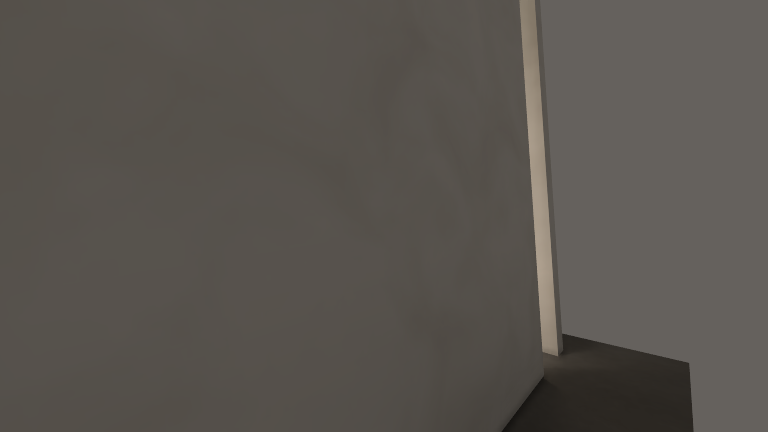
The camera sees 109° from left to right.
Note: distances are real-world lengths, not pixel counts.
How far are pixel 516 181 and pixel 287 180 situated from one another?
1.13 m

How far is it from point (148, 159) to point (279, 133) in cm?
20.9

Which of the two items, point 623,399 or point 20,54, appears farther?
point 623,399

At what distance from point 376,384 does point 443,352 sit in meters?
0.28

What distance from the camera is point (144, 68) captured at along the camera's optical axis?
1.316ft

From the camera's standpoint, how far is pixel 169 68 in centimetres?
42.1

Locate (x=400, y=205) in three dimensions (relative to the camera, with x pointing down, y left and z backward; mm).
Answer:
(-29, -45, -756)

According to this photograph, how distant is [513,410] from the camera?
1.18 m

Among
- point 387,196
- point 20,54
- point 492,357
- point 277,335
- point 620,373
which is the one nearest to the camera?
point 20,54

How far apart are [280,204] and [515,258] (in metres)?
1.11

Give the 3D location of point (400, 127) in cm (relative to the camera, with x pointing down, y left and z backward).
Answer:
(-24.8, -4.6, -77.1)

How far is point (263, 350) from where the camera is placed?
49.5 centimetres

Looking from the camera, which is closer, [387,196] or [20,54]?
[20,54]

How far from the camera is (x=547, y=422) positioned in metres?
1.13

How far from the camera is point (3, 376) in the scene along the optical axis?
1.006ft

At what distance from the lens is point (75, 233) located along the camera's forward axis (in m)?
0.35

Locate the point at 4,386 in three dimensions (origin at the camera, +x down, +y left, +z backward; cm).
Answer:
(19.0, 42.4, -30.7)

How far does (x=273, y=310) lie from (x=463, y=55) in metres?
1.06

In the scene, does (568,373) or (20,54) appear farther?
(568,373)

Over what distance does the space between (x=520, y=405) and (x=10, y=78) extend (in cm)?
170.8

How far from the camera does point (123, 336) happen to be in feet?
1.23

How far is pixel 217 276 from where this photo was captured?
0.45 meters

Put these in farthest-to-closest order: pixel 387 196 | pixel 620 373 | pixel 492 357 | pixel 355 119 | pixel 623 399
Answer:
pixel 620 373 → pixel 623 399 → pixel 492 357 → pixel 387 196 → pixel 355 119
